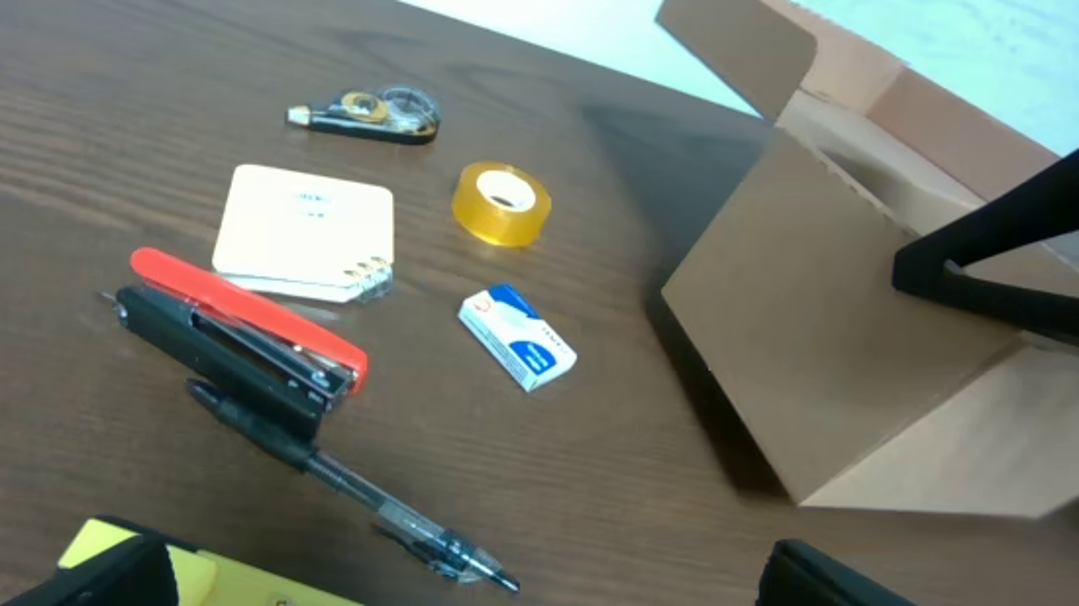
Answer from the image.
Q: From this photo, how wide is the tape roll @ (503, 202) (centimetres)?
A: 5.2 cm.
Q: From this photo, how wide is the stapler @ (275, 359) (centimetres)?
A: 4.0 cm.
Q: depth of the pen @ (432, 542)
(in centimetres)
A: 22.7 cm.
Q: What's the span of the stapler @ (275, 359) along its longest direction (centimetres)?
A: 9.3 cm.
